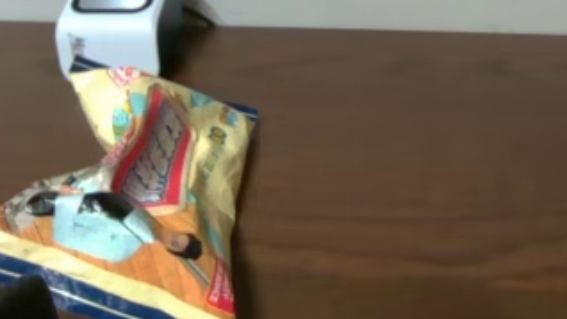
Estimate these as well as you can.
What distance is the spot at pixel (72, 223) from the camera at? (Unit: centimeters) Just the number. 27.7
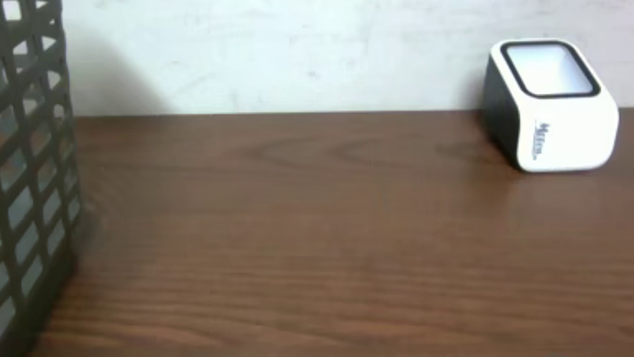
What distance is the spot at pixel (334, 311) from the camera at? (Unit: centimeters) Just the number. 34.2
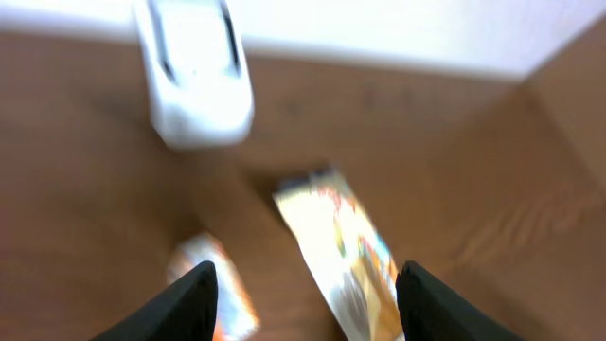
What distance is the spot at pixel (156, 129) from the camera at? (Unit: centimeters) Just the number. 30.5
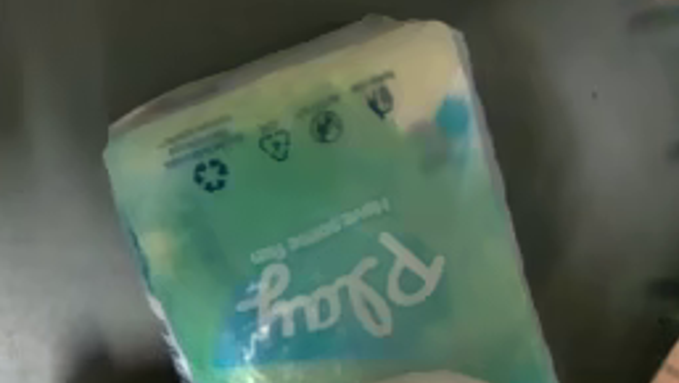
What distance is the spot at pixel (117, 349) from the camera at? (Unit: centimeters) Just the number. 14.4
